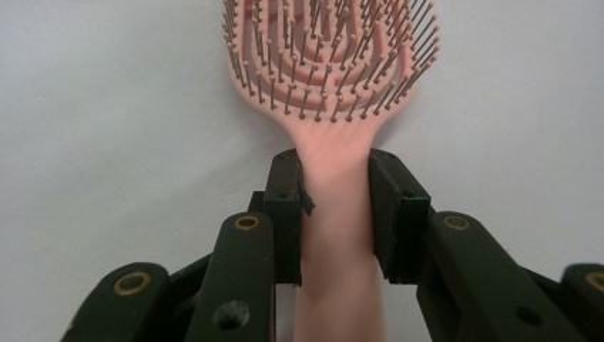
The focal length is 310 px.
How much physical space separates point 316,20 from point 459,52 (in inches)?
3.05

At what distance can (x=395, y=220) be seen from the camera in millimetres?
73

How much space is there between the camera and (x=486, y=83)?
134 millimetres

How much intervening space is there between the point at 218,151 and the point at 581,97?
160 mm

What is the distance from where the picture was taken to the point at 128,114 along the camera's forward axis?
116mm

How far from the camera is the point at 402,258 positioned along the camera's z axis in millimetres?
75

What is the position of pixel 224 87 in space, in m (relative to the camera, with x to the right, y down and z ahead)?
(-0.031, -0.033, 0.122)

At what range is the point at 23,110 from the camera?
11.3cm

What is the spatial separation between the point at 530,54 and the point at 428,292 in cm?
12.9

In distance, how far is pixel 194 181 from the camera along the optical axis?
0.114 metres

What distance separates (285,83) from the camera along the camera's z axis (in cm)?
8.9

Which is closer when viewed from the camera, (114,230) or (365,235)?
(365,235)

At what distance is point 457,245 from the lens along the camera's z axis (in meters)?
0.063

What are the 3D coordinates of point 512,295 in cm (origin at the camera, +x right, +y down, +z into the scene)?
(3.5, 2.1, 5.1)

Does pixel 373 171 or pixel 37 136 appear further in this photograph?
pixel 37 136

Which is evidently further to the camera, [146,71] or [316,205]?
[146,71]

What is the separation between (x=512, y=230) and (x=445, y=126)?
4.9 centimetres

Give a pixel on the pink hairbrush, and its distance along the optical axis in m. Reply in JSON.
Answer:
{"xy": [335, 79], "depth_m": 0.091}
